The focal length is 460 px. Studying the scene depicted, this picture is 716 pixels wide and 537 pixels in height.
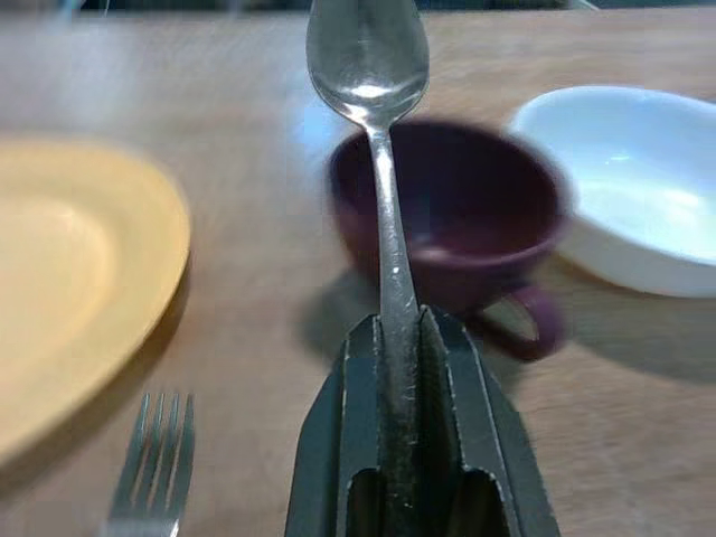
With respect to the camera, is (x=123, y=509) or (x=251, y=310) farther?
(x=251, y=310)

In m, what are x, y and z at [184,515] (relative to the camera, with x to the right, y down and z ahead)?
(-0.054, 0.076, 0.137)

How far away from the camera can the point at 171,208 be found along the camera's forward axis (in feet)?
0.710

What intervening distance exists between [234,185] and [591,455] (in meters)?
0.215

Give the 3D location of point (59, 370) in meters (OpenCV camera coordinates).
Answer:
(-0.105, 0.037, 0.155)

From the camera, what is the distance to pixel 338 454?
0.066 m

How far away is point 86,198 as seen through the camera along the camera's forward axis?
0.226 meters

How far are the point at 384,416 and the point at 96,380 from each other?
0.378 ft

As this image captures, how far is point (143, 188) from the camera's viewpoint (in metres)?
0.227

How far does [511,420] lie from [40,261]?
0.693 ft

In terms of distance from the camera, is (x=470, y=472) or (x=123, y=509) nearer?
(x=470, y=472)

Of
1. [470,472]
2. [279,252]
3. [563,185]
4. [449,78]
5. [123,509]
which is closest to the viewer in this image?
[470,472]

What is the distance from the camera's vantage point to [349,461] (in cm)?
6.4

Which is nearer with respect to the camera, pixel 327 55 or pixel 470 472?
pixel 470 472

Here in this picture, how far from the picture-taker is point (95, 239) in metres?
0.208

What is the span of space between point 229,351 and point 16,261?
0.108 meters

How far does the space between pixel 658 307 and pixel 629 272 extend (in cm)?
2.1

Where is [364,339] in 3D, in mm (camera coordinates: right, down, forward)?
(0, 14, 87)

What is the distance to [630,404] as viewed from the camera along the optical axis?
17.1 cm

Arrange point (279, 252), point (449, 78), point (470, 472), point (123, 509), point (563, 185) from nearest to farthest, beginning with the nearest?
point (470, 472)
point (123, 509)
point (563, 185)
point (279, 252)
point (449, 78)

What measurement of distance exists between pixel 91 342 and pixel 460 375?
146mm

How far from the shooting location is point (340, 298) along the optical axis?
201 millimetres

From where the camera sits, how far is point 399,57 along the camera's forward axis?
14.9 centimetres
